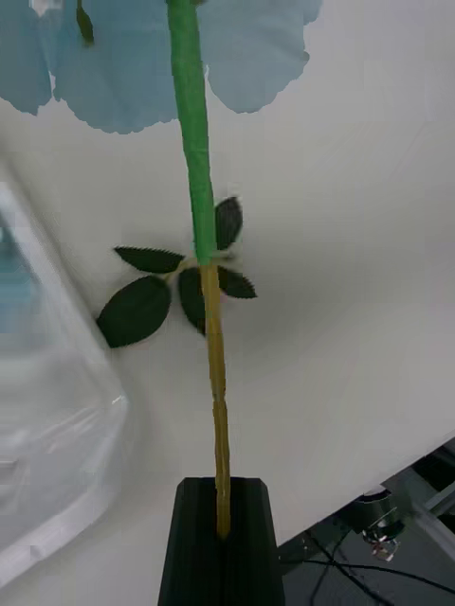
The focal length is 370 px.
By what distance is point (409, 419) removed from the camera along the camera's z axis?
15.51 inches

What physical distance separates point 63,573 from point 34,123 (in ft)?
1.133

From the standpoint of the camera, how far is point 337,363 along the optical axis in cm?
36.4

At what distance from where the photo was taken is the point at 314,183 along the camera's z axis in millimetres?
357

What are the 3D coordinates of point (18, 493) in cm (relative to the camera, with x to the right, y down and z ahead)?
(-15.3, 14.2, 27.2)

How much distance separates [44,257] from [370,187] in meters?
0.312

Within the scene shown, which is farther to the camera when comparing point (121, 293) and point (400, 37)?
point (400, 37)

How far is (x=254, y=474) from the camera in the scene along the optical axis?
0.336 meters

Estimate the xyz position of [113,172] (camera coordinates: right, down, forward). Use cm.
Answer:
(-9.0, -10.5, 29.6)

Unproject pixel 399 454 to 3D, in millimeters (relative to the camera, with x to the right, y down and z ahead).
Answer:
(184, 159, 389)

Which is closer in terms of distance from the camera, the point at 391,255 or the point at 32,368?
the point at 32,368

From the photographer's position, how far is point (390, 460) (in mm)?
385

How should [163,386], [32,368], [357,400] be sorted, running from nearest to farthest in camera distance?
1. [32,368]
2. [163,386]
3. [357,400]

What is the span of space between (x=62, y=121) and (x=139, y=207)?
0.086 meters

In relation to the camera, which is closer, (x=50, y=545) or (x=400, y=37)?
(x=50, y=545)

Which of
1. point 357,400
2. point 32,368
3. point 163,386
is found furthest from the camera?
point 357,400

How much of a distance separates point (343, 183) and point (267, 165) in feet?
0.274

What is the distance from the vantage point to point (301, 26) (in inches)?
13.92

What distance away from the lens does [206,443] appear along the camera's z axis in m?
0.320

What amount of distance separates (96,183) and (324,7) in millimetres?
290

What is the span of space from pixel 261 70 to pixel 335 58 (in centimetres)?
8.6

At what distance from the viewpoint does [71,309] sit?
248 millimetres

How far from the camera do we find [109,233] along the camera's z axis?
0.295 m
